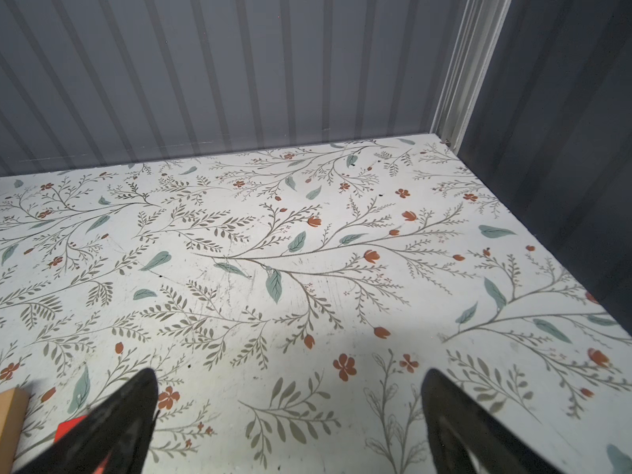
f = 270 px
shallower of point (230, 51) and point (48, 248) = point (48, 248)
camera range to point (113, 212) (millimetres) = 320
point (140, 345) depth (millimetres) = 207
